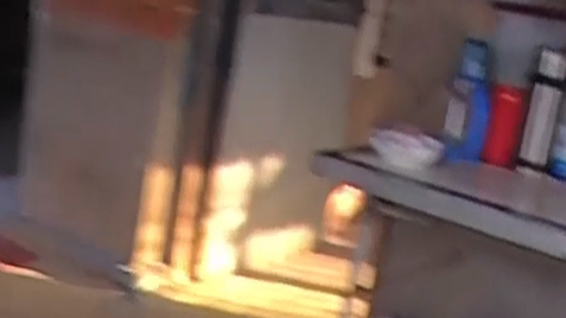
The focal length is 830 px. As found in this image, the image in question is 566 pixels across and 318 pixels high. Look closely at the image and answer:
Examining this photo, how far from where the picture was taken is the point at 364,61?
2764 mm

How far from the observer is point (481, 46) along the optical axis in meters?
1.739

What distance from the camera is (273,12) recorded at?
7.812 feet

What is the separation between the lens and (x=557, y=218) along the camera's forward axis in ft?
5.430

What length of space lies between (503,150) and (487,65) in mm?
194

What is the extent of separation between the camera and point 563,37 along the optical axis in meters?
1.736

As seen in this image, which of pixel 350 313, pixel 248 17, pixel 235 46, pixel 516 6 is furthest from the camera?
pixel 350 313

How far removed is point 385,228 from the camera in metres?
2.089

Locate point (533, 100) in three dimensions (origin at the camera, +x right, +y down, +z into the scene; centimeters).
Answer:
(53.5, -12.6, 176.7)

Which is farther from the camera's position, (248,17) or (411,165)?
(248,17)

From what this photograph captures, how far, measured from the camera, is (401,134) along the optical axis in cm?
177.7

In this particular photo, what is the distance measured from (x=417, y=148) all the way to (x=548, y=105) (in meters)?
0.298

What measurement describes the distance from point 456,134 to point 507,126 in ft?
0.362

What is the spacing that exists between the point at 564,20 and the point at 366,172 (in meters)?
0.525

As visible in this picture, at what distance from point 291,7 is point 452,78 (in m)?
0.714

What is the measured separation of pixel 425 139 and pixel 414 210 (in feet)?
0.539

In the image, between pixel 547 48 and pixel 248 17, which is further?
pixel 248 17

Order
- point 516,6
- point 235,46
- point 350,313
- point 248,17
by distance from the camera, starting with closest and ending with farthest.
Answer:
point 516,6 → point 248,17 → point 235,46 → point 350,313

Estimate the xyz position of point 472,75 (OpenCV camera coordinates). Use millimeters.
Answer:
(404, -178, 1761)

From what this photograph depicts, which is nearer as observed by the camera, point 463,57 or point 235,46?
point 463,57

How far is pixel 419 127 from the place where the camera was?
177.9 cm

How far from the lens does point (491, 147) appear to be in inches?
70.20

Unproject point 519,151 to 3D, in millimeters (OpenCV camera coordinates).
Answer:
(522, -17, 1826)
